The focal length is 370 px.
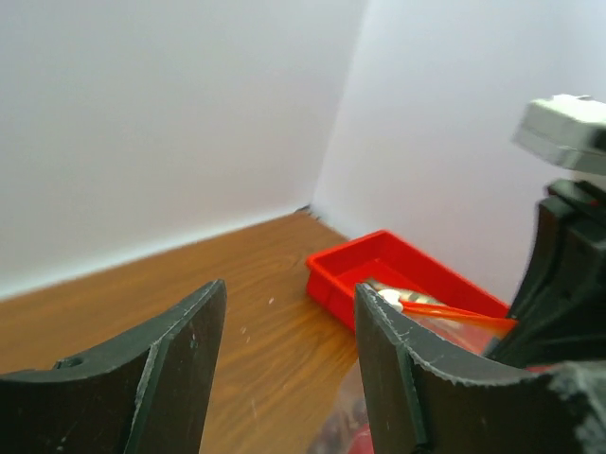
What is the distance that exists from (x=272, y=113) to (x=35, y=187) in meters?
0.461

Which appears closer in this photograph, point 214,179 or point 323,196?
point 214,179

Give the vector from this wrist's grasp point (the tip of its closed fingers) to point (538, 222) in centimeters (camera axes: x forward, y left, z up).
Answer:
(7.2, -14.6, 2.9)

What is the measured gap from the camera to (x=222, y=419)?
46.4 centimetres

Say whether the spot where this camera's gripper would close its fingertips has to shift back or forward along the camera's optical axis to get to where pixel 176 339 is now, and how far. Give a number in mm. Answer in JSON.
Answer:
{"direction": "back", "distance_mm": 57}

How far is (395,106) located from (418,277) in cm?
40.8

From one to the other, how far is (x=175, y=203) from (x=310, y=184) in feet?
1.421

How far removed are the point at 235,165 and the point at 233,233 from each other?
161 millimetres

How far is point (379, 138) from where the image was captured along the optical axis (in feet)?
3.030

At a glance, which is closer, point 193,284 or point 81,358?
point 81,358

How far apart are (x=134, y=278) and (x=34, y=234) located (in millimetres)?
165

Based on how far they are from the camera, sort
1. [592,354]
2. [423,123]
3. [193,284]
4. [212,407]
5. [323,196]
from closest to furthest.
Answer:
[592,354] < [212,407] < [193,284] < [423,123] < [323,196]

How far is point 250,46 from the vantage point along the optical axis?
26.51 inches

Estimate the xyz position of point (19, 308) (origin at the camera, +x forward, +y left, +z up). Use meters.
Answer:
(0.530, 0.421, -0.115)

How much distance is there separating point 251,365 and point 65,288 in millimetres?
325

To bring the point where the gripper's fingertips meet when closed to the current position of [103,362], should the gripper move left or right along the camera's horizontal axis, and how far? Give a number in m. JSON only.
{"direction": "left", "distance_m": 0.031}

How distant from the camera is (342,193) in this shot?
1.032 metres

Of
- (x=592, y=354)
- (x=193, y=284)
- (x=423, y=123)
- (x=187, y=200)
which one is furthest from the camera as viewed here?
(x=423, y=123)

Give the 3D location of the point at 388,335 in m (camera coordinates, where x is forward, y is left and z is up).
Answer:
(0.092, -0.020, -0.026)

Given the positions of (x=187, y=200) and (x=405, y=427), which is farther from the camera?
(x=187, y=200)

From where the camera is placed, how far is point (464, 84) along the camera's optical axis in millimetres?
770

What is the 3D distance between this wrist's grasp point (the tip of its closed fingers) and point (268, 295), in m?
0.560

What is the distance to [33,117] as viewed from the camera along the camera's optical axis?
472mm

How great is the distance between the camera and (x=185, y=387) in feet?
0.325

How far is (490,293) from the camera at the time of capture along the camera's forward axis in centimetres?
83.4

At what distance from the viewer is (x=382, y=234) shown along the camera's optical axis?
870mm

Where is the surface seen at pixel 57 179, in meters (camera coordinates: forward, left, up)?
(0.529, 0.365, 0.074)
